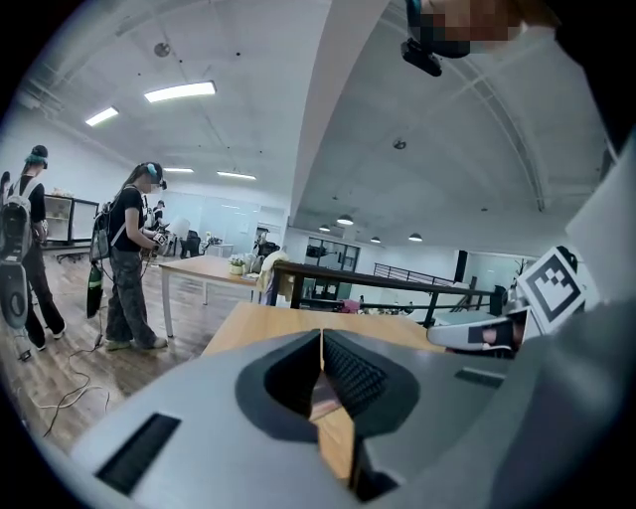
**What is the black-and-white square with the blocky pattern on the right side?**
It is a fiducial marker, a printed tag that a camera can use for tracking.

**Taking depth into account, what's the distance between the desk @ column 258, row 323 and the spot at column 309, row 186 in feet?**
16.7 feet

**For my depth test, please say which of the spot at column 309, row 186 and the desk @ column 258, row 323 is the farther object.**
The spot at column 309, row 186

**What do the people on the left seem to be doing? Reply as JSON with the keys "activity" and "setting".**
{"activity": "standing with backpacks and headgear on, one of them handling a device near a table", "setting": "large indoor workspace"}

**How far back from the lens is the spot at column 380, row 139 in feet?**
7.7 feet

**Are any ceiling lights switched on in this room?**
Yes, several are on.

